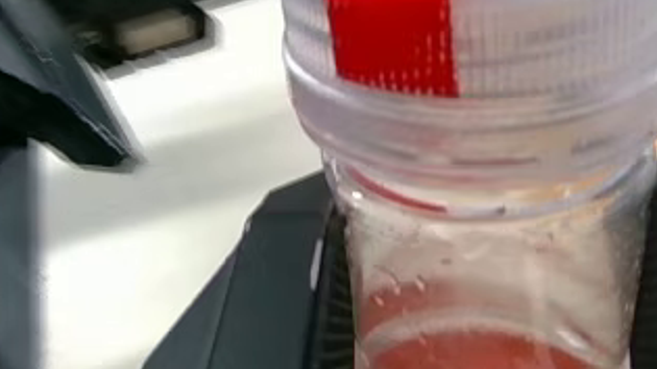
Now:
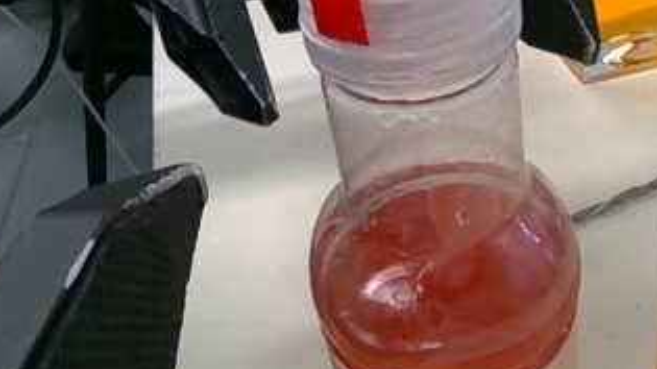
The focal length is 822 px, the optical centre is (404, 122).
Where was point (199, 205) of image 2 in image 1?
on the gripper
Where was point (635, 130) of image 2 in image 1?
hidden
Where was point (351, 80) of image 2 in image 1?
moved
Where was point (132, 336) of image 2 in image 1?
on the gripper
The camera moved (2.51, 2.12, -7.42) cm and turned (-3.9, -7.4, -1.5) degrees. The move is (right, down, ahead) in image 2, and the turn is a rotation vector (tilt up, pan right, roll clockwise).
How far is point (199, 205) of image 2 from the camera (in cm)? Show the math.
Match in image 1: it moves with the camera, so can't triangulate
Estimated depth ≈ 10.4 cm
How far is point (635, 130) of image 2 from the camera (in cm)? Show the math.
Match in image 1: hidden, so can't triangulate
Estimated depth ≈ 39.9 cm
